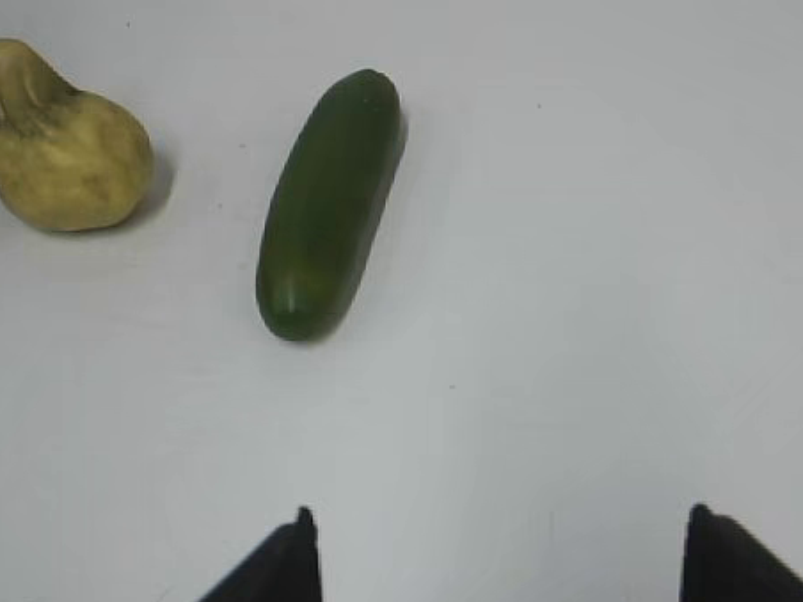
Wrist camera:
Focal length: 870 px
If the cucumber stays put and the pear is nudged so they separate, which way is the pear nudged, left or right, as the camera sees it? Left.
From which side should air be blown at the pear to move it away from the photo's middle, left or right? Right.
